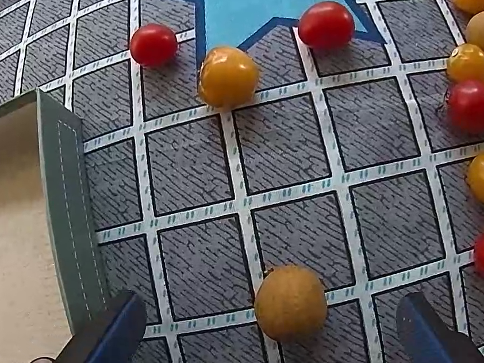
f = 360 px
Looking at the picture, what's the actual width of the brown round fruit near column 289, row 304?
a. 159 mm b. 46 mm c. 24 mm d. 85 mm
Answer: c
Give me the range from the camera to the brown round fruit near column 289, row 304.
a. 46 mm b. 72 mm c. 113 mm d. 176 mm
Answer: c
